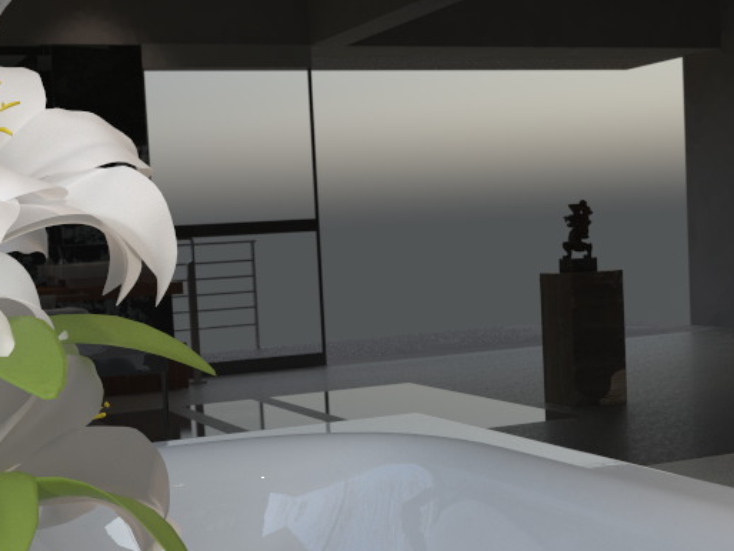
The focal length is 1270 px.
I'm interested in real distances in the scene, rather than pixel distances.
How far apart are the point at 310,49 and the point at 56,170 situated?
3.76 meters

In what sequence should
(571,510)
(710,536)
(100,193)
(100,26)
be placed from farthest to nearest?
(100,26) → (571,510) → (710,536) → (100,193)

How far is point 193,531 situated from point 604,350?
250cm

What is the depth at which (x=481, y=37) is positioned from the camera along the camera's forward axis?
4.64 m

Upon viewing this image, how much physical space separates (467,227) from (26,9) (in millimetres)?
1712

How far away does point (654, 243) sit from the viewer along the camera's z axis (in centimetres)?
497

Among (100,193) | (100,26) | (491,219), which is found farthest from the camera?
(491,219)

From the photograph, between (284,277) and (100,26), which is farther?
(284,277)

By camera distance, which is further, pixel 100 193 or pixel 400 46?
pixel 400 46

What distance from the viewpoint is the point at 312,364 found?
4.38 meters

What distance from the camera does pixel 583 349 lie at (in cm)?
484

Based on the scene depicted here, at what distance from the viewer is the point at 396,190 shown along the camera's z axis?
450 cm

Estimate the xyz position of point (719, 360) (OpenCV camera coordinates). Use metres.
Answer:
(1.40, 0.34, 5.11)

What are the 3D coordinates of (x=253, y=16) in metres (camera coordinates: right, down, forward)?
(-0.38, -0.87, 4.28)

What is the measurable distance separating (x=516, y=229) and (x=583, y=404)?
2.39 feet

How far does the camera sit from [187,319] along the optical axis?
4185mm

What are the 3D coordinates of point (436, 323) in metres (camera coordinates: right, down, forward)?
(0.25, 0.17, 4.58)

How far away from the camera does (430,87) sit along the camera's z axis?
14.9ft

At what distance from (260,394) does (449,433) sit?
1529mm

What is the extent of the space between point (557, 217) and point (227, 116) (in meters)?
1.34

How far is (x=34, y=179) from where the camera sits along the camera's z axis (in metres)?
0.64

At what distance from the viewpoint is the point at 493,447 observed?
8.74ft

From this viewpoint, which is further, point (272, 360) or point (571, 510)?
point (272, 360)
